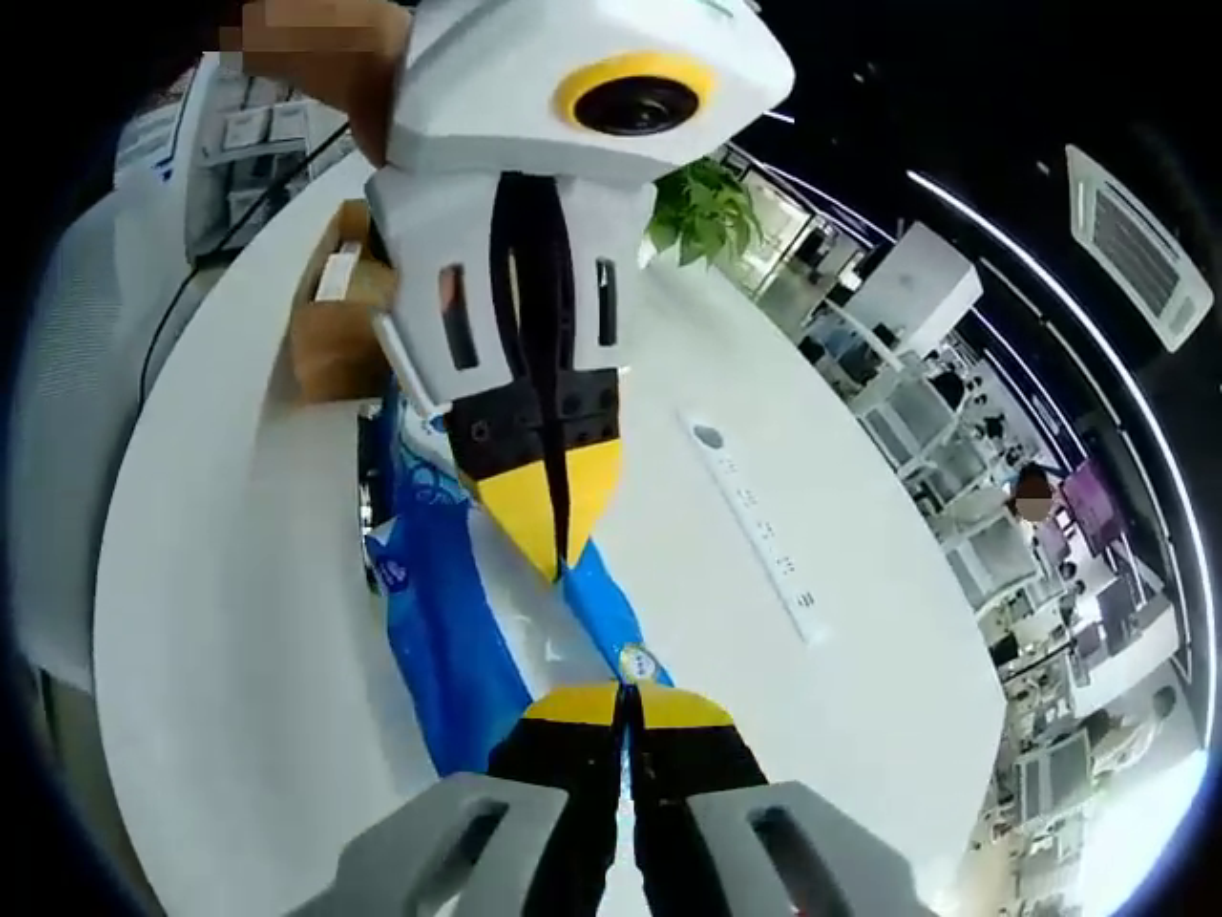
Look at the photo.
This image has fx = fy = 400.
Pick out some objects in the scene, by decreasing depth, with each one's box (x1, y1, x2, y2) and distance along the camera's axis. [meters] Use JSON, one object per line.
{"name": "white office chair", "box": [905, 428, 991, 510], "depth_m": 2.076}
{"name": "white office chair", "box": [853, 374, 957, 478], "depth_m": 1.852}
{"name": "green potted plant", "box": [647, 159, 762, 266], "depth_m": 0.524}
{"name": "white power strip", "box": [680, 415, 829, 646], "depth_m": 0.359}
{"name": "brown cardboard box", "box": [288, 201, 395, 403], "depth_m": 0.215}

